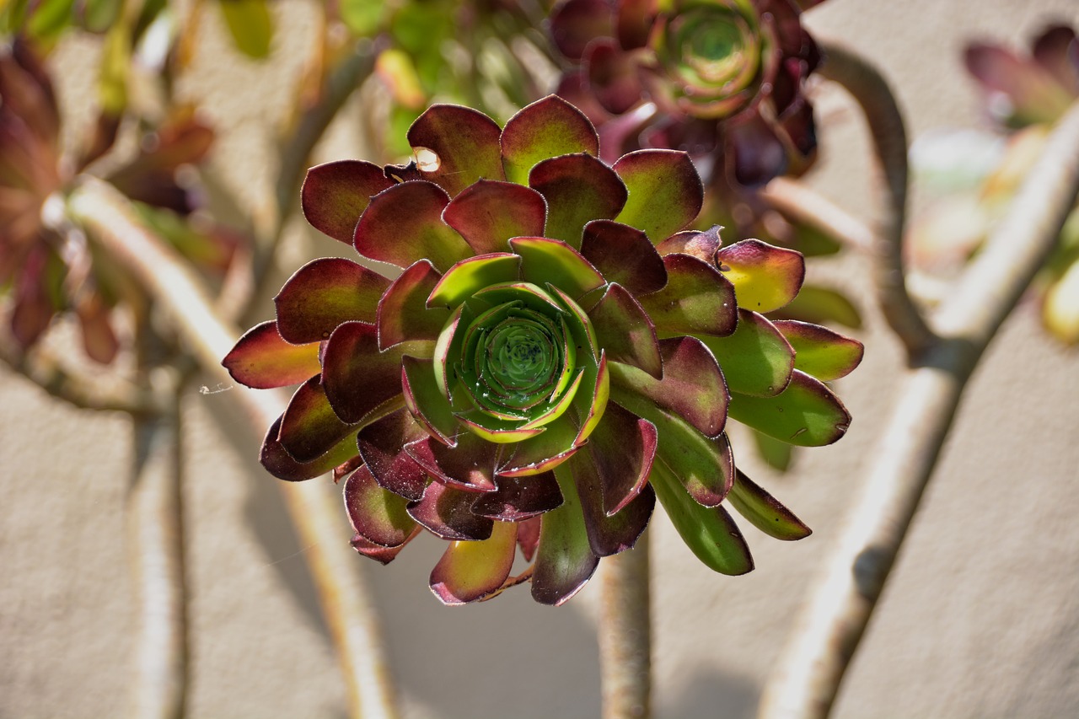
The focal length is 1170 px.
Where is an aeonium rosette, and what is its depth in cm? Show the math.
Pixel: (535, 356)
Edges: (246, 334), (846, 411)
Span in pixels = sqrt((846 - 246)^2 + (411 - 334)^2) = 605 px
True span ≈ 14.4 cm
Distance from the camera = focal length * true span / span in pixels = 1170 * 14.4 / 605 = 27.8 cm
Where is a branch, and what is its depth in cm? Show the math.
Pixel: (893, 195)
Edges: (856, 54), (914, 356)
Span in pixels = sqrt((914 - 856)^2 + (356 - 54)^2) = 308 px
True span ≈ 10.6 cm
Distance from the camera = focal length * true span / span in pixels = 1170 * 10.6 / 308 = 40.3 cm
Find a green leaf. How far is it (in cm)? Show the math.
Pixel: (794, 412)
Edges: (727, 408), (850, 417)
Span in pixels = sqrt((850 - 727)^2 + (417 - 408)^2) = 123 px
True span ≈ 3.0 cm
Distance from the camera = focal length * true span / span in pixels = 1170 * 3.0 / 123 = 28.5 cm
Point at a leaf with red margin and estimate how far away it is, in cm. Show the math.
Pixel: (562, 549)
Edges: (555, 606), (565, 465)
Span in pixels = sqrt((565 - 555)^2 + (606 - 465)^2) = 141 px
True span ≈ 3.5 cm
Distance from the camera = focal length * true span / span in pixels = 1170 * 3.5 / 141 = 29.0 cm
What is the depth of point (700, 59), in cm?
39.3
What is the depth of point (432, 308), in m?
0.279
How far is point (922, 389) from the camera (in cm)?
40.8
